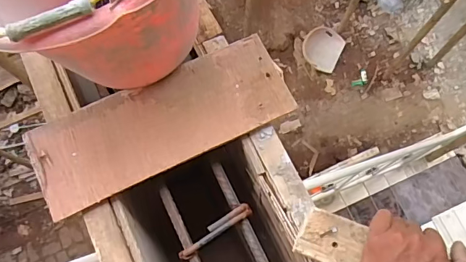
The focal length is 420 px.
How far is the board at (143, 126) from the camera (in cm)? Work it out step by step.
Edges: (37, 177), (275, 66)
True span: about 35.1 cm
Span in pixels = sqrt((275 - 37)^2 + (177 - 66)^2) = 263 px
Depth = focal length * true span / span in pixels = 420 * 35.1 / 263 = 56.1 cm
